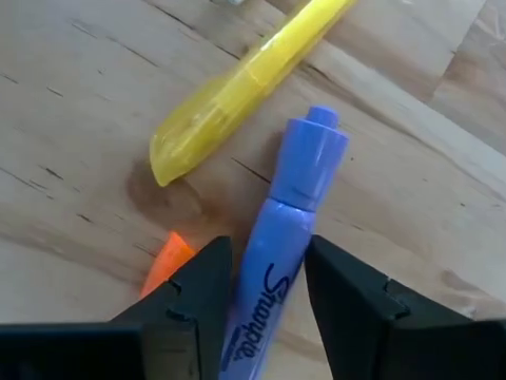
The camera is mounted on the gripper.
Operator: Work out how the tool tip must move in its own frame to touch the purple marker near (314, 143). Use metres.
Robot: 0.008 m right, 0.037 m up, 0.012 m back
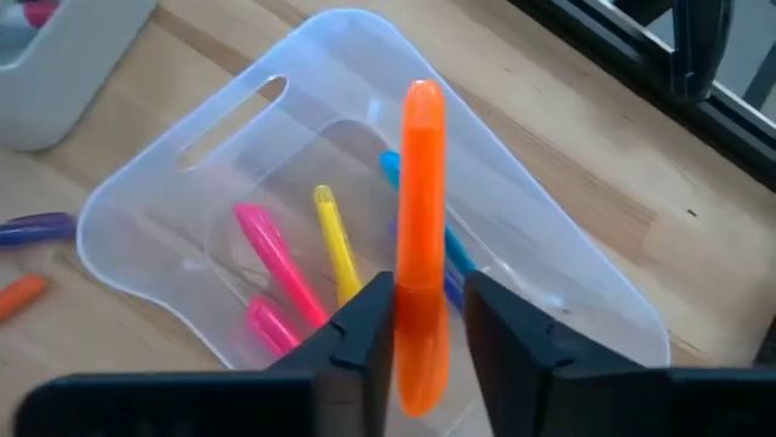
Operator: Work out how the tool tip must move in its own frame to touch the orange highlighter near (421, 334). Use metres.
Robot: 0.004 m left, 0.004 m down, 0.017 m back
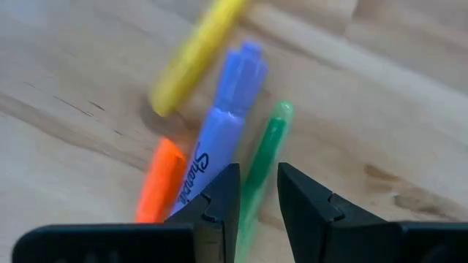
Operator: Work out how the tool tip must move in its own frame to touch the orange highlighter near (164, 176). Use metres.
Robot: 0.045 m left, 0.004 m down, 0.002 m forward
